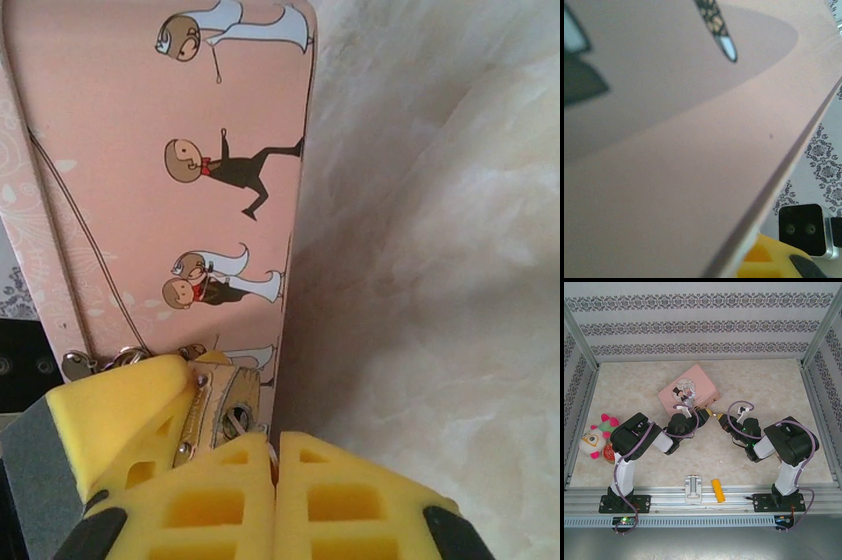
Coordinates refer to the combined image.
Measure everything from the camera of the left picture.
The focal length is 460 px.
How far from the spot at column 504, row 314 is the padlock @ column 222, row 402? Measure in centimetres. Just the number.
9.6
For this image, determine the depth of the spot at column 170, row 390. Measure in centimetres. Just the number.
11.6
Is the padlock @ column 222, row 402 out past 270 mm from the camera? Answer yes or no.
no
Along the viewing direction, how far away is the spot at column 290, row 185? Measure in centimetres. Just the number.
11.0
